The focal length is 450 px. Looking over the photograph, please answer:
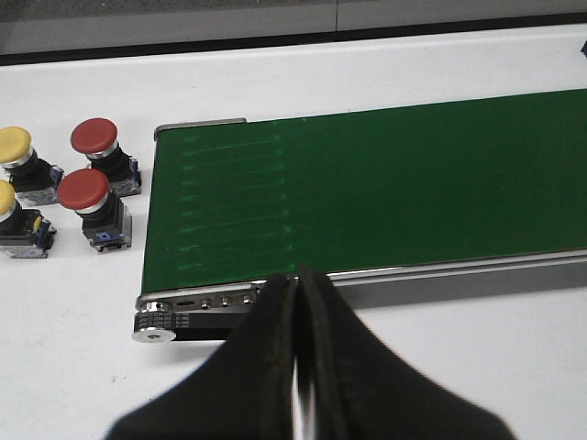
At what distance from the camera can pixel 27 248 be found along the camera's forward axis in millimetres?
385

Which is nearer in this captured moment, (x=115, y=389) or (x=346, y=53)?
(x=115, y=389)

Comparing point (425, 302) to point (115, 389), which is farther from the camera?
point (425, 302)

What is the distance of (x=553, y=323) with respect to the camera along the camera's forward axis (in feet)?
1.17

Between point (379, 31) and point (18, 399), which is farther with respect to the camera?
point (379, 31)

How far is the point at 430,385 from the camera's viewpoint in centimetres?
6.4

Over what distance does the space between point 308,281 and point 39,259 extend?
14.71 inches

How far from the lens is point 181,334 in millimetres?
305

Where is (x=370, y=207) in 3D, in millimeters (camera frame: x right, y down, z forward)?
(57, 5, 339)

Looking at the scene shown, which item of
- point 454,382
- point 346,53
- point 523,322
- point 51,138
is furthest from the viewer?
point 346,53

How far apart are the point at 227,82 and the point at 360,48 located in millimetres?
166

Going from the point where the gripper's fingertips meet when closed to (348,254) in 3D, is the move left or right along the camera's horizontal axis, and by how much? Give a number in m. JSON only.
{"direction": "right", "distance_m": 0.039}

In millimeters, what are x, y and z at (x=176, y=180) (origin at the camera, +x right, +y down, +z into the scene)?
(-93, -17, 358)

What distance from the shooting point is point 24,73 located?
53.5 cm

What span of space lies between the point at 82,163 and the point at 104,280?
13.7cm

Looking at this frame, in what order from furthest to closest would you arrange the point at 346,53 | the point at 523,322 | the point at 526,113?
the point at 346,53, the point at 526,113, the point at 523,322

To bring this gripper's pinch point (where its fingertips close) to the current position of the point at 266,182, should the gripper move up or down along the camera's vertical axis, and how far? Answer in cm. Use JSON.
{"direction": "up", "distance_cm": 4.8}

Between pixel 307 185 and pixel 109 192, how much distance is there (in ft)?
0.52

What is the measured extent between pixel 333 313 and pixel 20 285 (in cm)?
38.6

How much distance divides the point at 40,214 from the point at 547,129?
1.399ft

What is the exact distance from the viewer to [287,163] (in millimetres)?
364

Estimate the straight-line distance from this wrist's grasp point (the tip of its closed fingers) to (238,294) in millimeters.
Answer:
197

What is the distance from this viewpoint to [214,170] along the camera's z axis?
362 mm

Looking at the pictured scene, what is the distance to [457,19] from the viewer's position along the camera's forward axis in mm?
554

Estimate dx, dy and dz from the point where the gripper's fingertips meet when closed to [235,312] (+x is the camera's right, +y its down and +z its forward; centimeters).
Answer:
(-4.0, 4.4, 19.7)

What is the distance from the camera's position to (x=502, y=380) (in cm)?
33.5

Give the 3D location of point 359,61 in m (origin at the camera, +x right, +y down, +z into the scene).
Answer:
(0.076, -0.164, 0.532)
